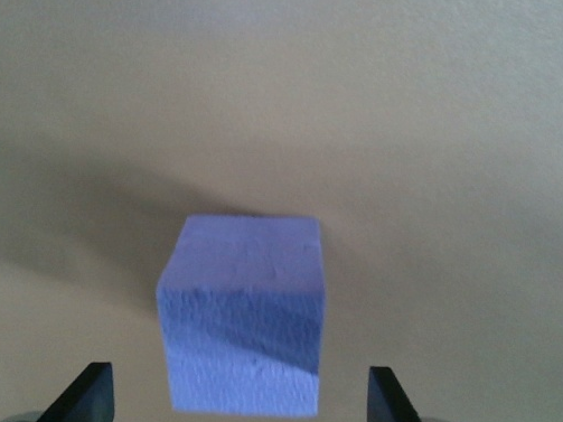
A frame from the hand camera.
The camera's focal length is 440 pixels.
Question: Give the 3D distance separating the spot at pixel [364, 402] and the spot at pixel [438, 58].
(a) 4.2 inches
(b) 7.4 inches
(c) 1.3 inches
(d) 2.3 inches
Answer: b

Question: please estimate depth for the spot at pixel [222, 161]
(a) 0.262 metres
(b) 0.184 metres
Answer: b

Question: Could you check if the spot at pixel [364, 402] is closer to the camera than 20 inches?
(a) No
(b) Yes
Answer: b

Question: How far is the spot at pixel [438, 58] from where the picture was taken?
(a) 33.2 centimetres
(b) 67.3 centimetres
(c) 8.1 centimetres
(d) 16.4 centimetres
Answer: d

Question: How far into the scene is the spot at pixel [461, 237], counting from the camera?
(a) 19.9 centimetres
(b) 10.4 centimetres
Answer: a

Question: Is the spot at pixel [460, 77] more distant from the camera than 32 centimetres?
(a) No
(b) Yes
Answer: a

